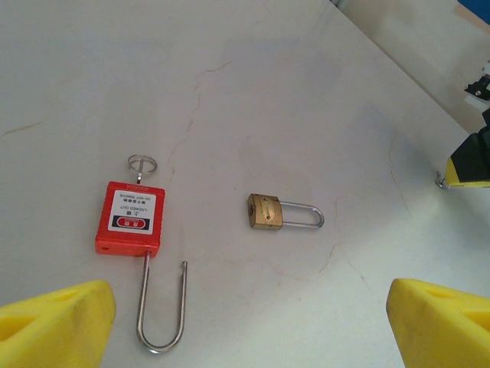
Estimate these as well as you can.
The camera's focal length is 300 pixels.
Would the claim 'the brass padlock at (268,212) sits to the left of the red padlock at (129,218) from the camera's view' be accurate?
Options: no | yes
Answer: no
If this photo were mirrored top-to-bottom, would the brass padlock at (268,212) appear on the right or left of the red padlock at (129,218)?
Options: left | right
Answer: right
